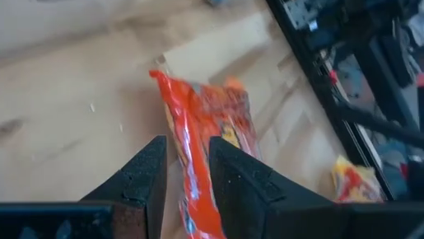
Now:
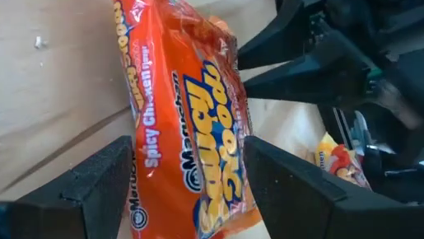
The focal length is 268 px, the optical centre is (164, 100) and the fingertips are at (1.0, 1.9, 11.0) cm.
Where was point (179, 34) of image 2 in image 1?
[204, 113]
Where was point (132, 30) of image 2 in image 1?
[175, 119]
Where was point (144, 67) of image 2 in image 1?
[185, 142]
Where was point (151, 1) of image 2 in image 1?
[185, 100]
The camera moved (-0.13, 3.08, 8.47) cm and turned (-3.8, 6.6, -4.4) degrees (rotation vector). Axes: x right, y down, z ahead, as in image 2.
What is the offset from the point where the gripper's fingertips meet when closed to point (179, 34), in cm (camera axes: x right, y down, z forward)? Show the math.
In image 1: (204, 113)
Lens distortion: small
Corrected for the turn = (204, 113) rotated by (3.8, -6.6, 4.4) degrees = (172, 97)
Disparity in y = 97 - 34 = 63 px
Pixels from centre = 97 - 100 = -3 px
Depth = (focal length × move down - pixels from centre × move ahead) / disparity = (268 × 3.08 - (-3) × 8.47) / 63 = (825.44 - (-25.41)) / 63 = 850.85 / 63 = 13.5 cm
Right of the camera = (x - centre x) × depth / focal length = (179 - 164) × 13.5 / 268 = 0.8 cm
Down from the camera = (y - centre y) × depth / focal length = (34 - 100) × 13.5 / 268 = -3.3 cm
From the fingertips = (right, down, depth) - fingertips = (0.8, -3.3, 13.5) - (1.0, 1.9, 11.0) = (-0.2, -5.2, 2.5) cm
Is that point where the fingertips would close? no
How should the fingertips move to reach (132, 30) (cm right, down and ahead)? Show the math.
In image 1: (175, 119)
Lens distortion: small
Corrected for the turn = (175, 119) rotated by (3.8, -6.6, 4.4) degrees = (143, 101)
Disparity in y = 101 - 30 = 71 px
Pixels from centre = 101 - 100 = 1 px
Depth = (focal length × move down - pixels from centre × move ahead) / disparity = (268 × 3.08 - 1 × 8.47) / 71 = (825.44 - 8.47) / 71 = 816.97 / 71 = 11.5 cm
Right of the camera = (x - centre x) × depth / focal length = (132 - 164) × 11.5 / 268 = -1.4 cm
Down from the camera = (y - centre y) × depth / focal length = (30 - 100) × 11.5 / 268 = -3.0 cm
From the fingertips = (right, down, depth) - fingertips = (-1.4, -3.0, 11.5) - (1.0, 1.9, 11.0) = (-2.4, -4.9, 0.5) cm
Is that point where the fingertips would close? no
